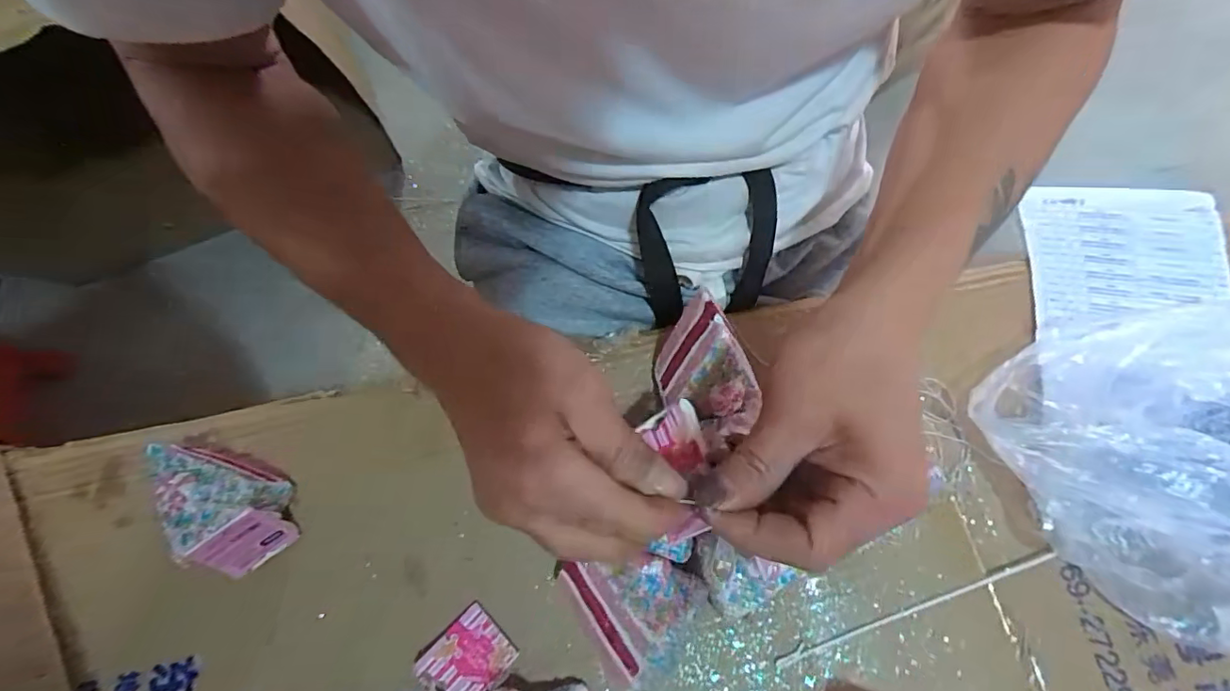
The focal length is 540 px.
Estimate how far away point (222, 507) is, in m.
0.349
